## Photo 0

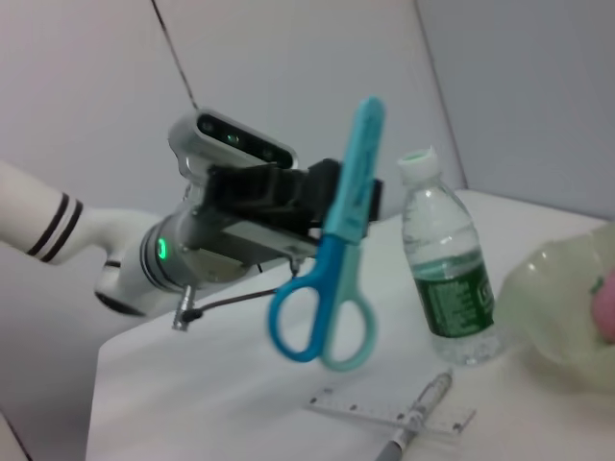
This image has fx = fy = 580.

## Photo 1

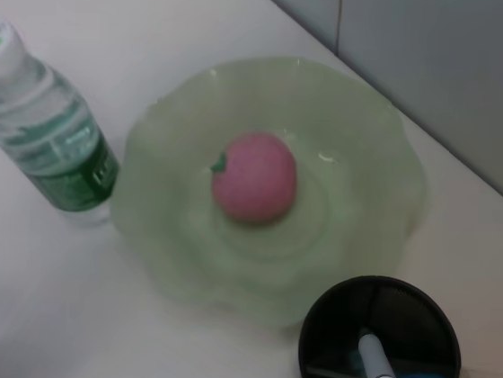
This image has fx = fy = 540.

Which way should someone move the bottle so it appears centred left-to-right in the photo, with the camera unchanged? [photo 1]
right

